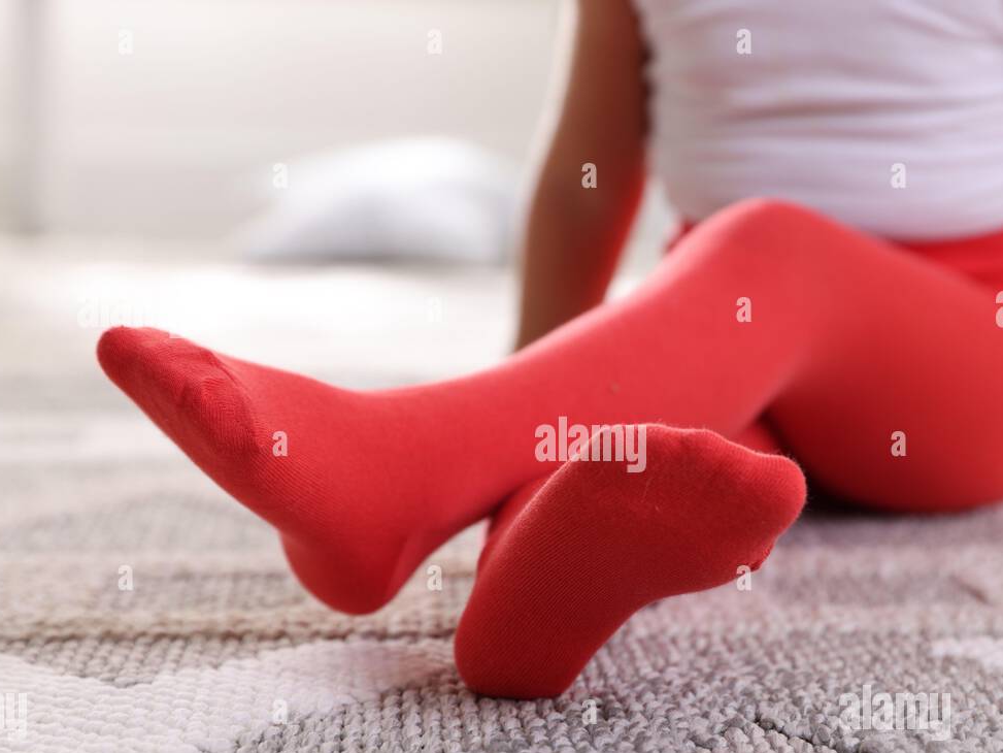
Find the depth of the white pillow on floor seen at (391, 206).
(a) 2.69 meters (b) 4.86 meters (c) 1.49 meters (d) 0.82 meters
Answer: a
